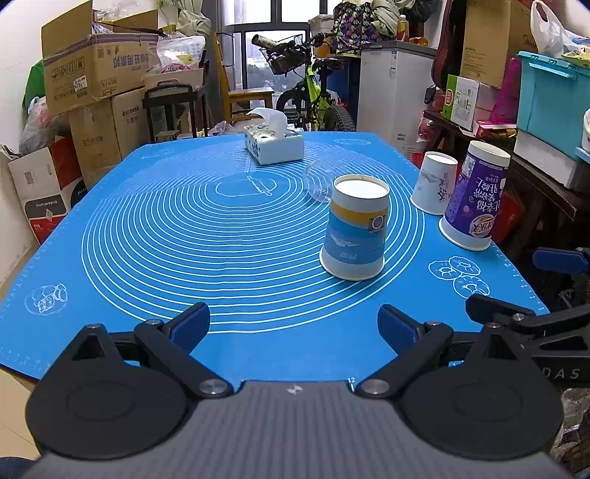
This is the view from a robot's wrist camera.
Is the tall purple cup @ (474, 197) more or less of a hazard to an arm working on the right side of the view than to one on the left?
more

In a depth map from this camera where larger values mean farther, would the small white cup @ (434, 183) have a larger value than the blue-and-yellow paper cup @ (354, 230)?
yes

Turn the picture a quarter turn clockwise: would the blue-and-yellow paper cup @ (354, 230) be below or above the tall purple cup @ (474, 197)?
above

